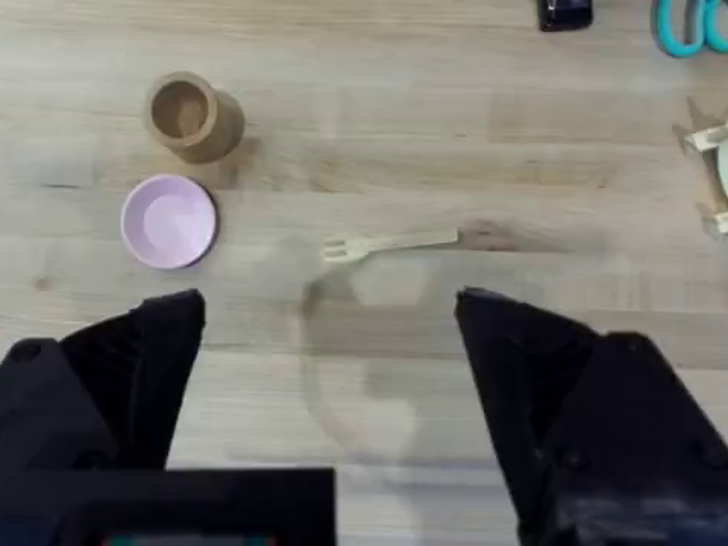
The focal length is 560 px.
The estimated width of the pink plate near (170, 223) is 3 in.
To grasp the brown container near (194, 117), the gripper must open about 3 in.
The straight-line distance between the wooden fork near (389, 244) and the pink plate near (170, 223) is 7 in.
